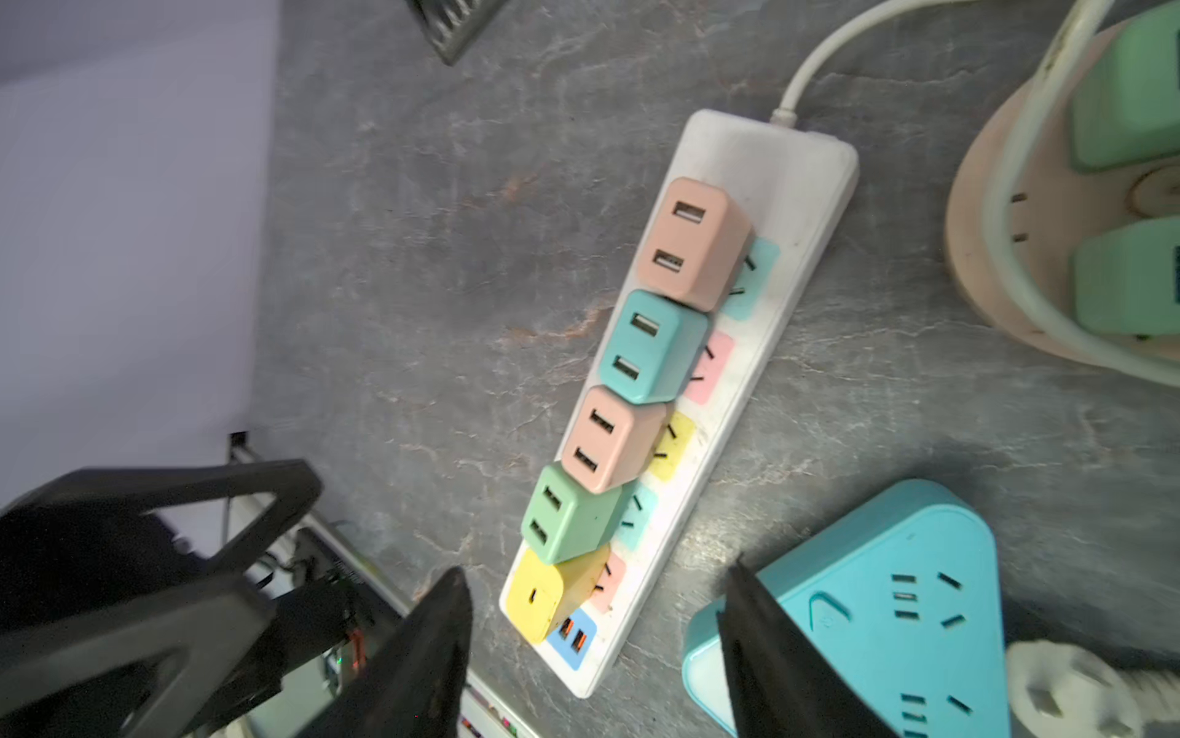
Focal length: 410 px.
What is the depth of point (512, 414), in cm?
29.9
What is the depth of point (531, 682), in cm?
29.6
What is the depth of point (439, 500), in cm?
34.4
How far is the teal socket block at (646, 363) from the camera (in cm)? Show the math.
Physical size ≈ 4.1 cm
Endpoints: (631, 402), (672, 301)
Size in the image = sqrt((672 - 631)^2 + (402 - 301)^2) = 109 px
Distance = focal length * physical size / size in the image = 410 * 4.1 / 109 = 15.4 cm
